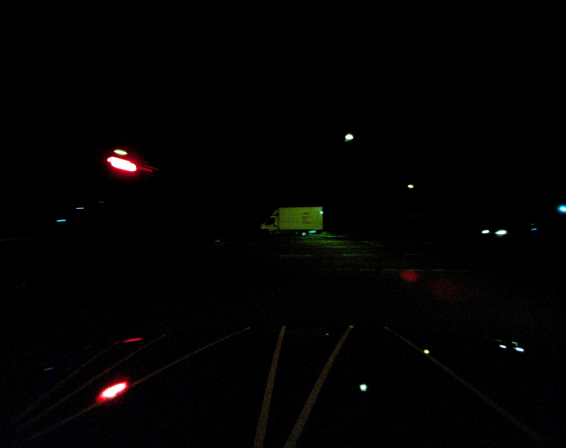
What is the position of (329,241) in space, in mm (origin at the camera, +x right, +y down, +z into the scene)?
(3330, 1129, 14614)

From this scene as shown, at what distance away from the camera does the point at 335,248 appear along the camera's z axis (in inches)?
450

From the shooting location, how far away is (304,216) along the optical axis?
66.4 feet

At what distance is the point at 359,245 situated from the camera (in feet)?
41.0

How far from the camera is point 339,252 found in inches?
398

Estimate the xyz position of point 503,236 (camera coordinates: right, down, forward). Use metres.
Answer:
(15.80, 0.72, 14.30)

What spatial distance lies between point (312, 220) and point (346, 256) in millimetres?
11310

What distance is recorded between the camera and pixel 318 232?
21.4m

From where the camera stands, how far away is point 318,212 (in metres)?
20.0

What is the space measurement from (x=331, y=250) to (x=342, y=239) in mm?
5794

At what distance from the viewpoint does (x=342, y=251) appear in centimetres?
1029

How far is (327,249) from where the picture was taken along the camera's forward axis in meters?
11.1

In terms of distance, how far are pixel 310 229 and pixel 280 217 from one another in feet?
10.9

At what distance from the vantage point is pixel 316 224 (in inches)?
793

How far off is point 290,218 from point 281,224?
1321mm

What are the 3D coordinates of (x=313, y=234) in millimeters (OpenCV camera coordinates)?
(3003, 848, 20706)
